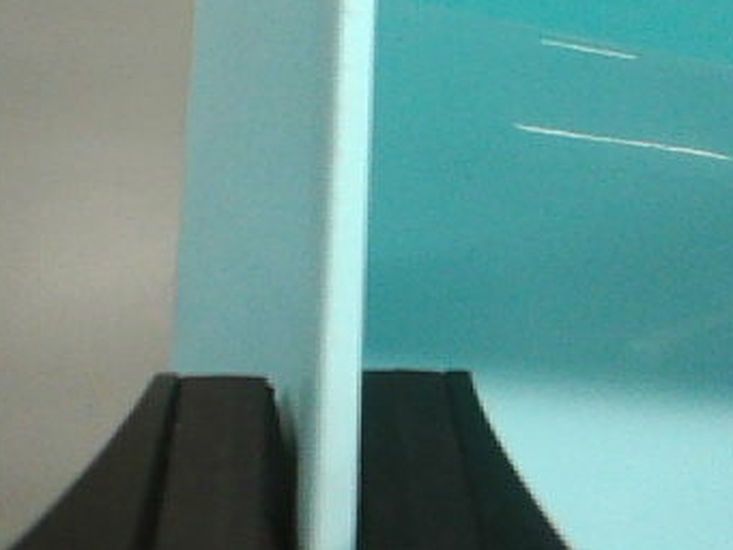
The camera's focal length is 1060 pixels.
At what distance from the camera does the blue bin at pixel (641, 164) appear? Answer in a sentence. That's 259 millimeters.
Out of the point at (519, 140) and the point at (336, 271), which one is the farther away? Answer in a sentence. I'd go with the point at (519, 140).
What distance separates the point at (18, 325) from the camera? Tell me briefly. Roughly 1466 millimeters from the viewpoint.
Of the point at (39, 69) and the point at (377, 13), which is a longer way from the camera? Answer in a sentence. The point at (39, 69) sits farther back.
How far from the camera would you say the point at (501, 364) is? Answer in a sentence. I'd estimate 248 millimeters.
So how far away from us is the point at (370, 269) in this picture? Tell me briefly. Around 250 millimeters.
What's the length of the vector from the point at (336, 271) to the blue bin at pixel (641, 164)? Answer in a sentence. They're about 160 millimeters apart.
